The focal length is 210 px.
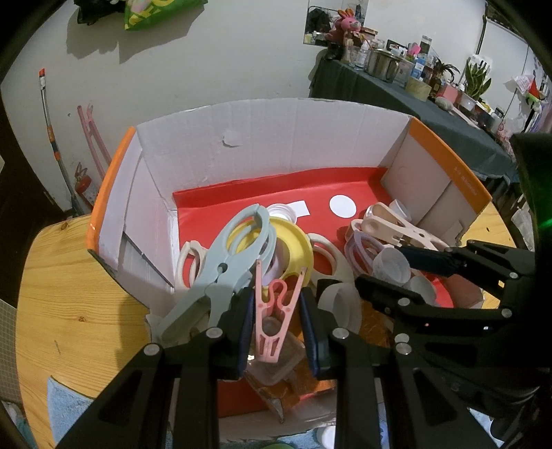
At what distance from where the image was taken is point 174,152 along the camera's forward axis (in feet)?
0.500

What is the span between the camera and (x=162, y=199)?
0.186 meters

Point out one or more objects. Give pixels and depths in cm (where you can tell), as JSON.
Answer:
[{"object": "pink clothes peg", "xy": [274, 311], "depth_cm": 10.8}, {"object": "clear plastic tub", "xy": [273, 363]}, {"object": "yellow ring", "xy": [293, 242]}, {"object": "grey-blue clamp", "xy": [228, 263], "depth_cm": 12.6}, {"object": "wooden table", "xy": [69, 311]}]

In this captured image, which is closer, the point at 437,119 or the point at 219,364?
the point at 219,364

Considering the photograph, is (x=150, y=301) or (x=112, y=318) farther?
(x=112, y=318)

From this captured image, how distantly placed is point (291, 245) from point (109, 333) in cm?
19.3

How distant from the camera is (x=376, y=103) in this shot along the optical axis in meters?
0.516

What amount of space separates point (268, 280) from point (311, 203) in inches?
4.85

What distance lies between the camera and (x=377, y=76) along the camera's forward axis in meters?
0.551

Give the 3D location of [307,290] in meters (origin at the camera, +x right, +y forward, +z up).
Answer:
(0.017, 0.115, -0.028)

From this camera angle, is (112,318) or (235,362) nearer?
(235,362)

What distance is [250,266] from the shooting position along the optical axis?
12.3cm

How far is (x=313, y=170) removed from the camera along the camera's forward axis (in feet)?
0.718

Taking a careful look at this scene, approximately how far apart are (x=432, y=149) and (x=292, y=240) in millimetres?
180

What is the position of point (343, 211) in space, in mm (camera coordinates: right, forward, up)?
(75, 227, 32)

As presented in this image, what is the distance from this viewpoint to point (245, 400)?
123 millimetres

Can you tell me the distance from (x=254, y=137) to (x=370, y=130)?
123 millimetres

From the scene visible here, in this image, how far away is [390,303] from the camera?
0.350 feet
